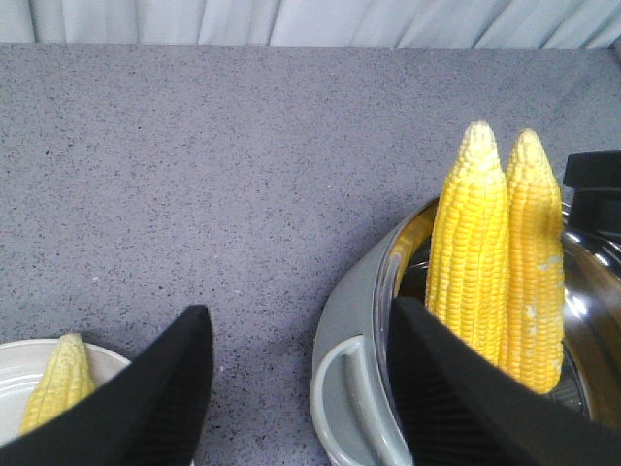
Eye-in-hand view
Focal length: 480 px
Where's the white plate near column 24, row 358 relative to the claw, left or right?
Easy: left.
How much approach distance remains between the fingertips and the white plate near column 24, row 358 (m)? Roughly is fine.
Around 0.16 metres to go.
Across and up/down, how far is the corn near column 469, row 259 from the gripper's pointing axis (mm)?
It's 106 millimetres to the right and 62 millimetres down in the gripper's frame.
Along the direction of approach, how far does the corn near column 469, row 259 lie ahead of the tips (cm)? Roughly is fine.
Looks like 16 centimetres.
